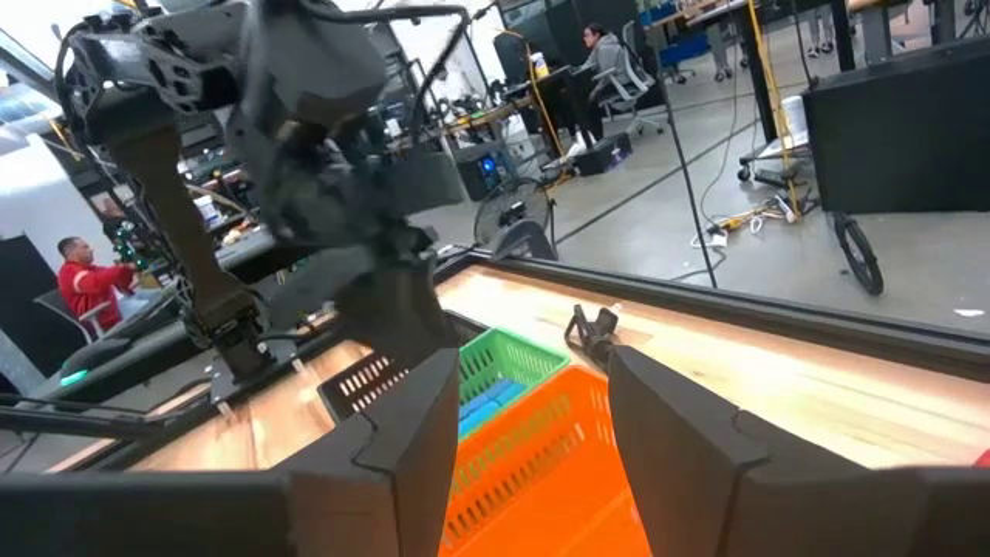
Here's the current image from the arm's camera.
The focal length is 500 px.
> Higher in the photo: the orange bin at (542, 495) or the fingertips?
The fingertips
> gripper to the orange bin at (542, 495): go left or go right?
Right
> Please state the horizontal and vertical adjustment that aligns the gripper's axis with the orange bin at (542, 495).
0.022 m to the right, then 0.185 m down
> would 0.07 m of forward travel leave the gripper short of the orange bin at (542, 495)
Yes
